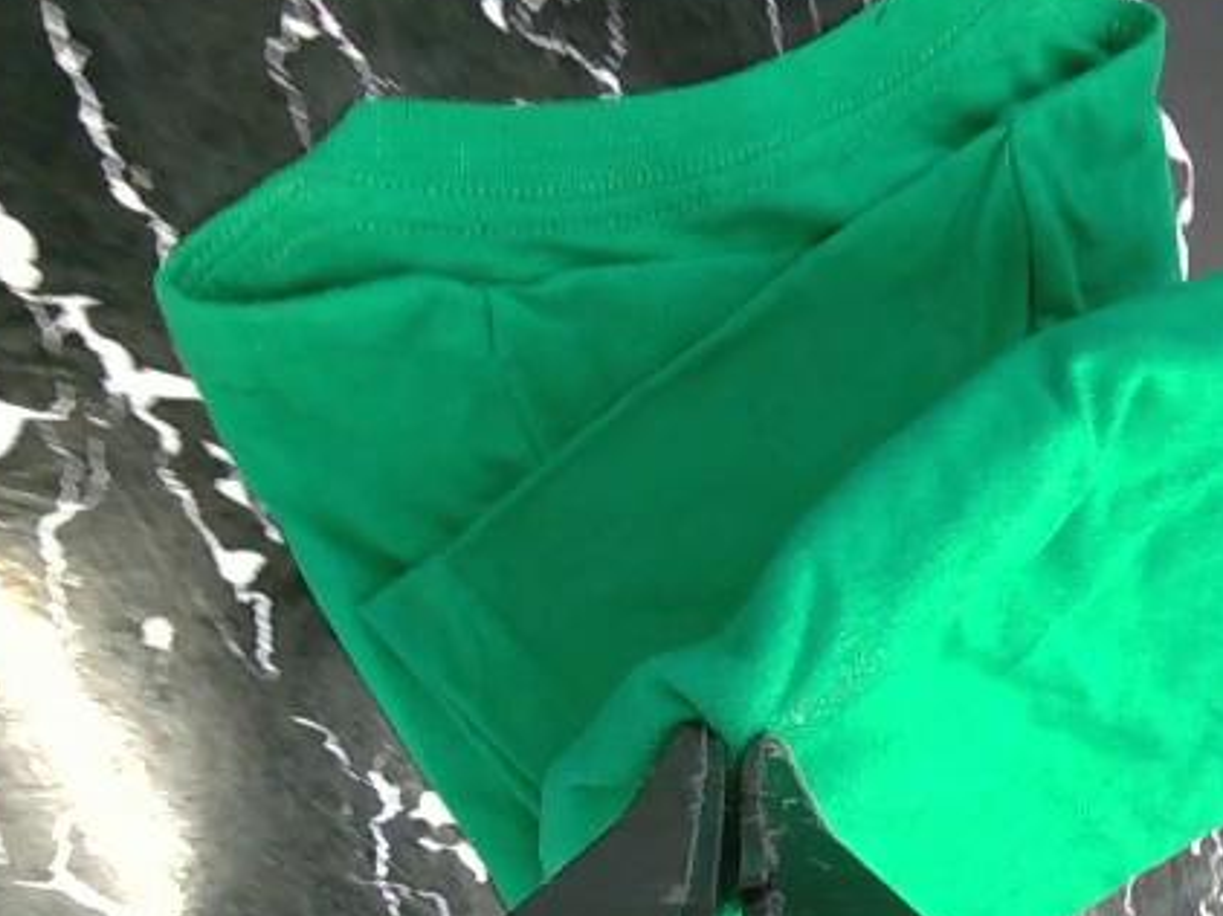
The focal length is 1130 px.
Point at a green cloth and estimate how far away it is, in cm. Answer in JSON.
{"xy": [795, 401], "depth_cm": 26.3}
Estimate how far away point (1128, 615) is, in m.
0.226
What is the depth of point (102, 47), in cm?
20.3
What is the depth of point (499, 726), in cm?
24.3
